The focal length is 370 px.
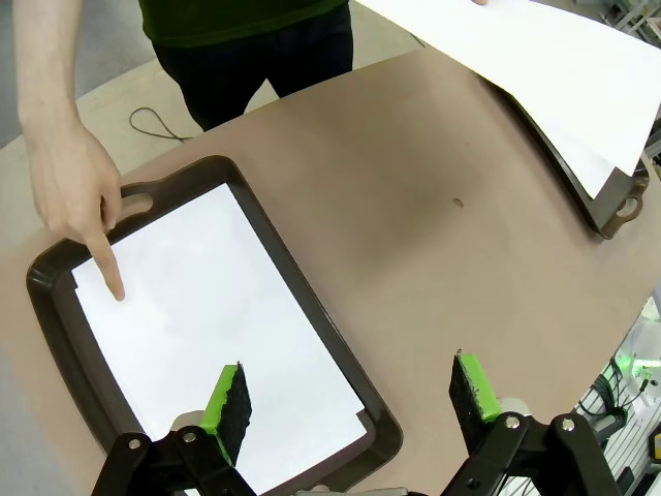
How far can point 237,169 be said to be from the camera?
1.308 feet

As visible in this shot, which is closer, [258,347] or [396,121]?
[258,347]

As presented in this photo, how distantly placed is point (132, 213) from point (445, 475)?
48.7 cm

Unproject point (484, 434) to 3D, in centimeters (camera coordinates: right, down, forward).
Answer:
(4.9, 5.8, 10.1)

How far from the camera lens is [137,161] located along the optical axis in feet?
4.333

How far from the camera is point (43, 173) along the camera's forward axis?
251 millimetres

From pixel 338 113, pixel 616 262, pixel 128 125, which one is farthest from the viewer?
pixel 128 125

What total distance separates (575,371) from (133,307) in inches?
23.49

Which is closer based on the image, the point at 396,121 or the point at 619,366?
the point at 396,121

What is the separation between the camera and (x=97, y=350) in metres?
0.346

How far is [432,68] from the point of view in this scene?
53.2 cm

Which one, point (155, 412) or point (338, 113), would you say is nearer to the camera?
point (155, 412)

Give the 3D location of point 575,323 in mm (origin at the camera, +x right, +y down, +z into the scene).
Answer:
(370, 109, 468)

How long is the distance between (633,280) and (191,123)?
5.039ft

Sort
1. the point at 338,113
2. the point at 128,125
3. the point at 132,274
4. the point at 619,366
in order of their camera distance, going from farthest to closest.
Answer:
1. the point at 128,125
2. the point at 619,366
3. the point at 338,113
4. the point at 132,274

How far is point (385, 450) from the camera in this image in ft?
1.185

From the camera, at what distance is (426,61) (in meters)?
0.534

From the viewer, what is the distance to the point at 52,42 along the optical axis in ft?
0.716

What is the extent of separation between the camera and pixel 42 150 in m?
0.245

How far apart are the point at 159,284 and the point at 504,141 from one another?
0.524 meters

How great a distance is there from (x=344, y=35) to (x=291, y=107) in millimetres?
333

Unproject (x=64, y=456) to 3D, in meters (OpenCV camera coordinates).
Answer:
(-0.311, 0.240, 0.310)

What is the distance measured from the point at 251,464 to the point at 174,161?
361 millimetres
